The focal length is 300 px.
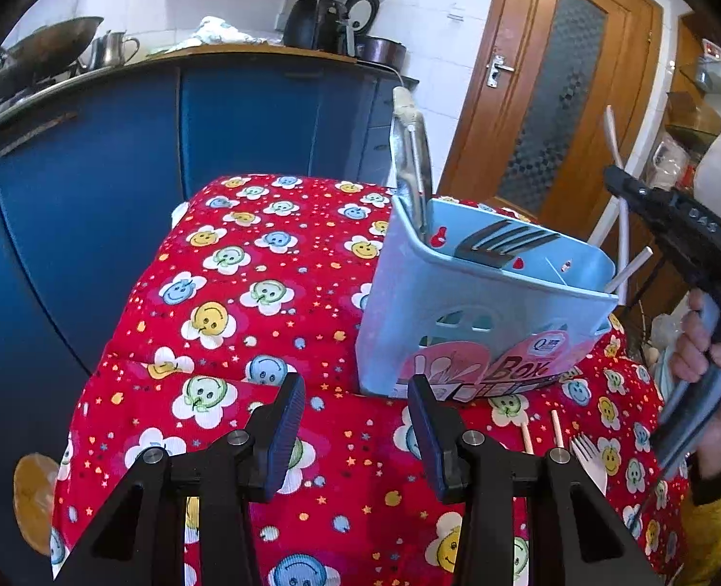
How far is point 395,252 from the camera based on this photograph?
0.139 m

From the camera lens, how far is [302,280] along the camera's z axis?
24.4cm

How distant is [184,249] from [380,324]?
7.84 inches

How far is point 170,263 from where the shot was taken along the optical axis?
0.729 ft

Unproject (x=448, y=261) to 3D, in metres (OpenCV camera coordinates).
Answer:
(0.034, -0.012, 0.110)

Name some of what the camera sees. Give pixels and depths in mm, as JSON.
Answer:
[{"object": "white plastic fork", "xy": [589, 456], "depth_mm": 144}, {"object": "red smiley tablecloth", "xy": [251, 283], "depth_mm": 229}, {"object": "light blue utensil box", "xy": [466, 326], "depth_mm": 136}, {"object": "pale handle", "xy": [403, 100], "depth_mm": 128}, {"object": "metal fork", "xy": [505, 242], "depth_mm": 177}]

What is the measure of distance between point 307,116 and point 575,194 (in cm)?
128.5

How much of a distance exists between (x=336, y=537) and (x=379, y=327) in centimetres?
11.5

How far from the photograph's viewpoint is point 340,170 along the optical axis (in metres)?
1.105

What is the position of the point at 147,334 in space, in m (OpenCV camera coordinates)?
(-0.157, 0.029, 0.176)

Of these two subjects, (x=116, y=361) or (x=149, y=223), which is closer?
(x=116, y=361)

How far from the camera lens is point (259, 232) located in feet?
0.925

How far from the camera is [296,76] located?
61.4 cm

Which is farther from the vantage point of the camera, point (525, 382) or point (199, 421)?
point (525, 382)

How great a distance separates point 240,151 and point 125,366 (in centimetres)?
61.6

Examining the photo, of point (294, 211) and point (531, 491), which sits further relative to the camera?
point (294, 211)

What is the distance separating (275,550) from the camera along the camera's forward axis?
99mm

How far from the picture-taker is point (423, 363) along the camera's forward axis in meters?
0.150
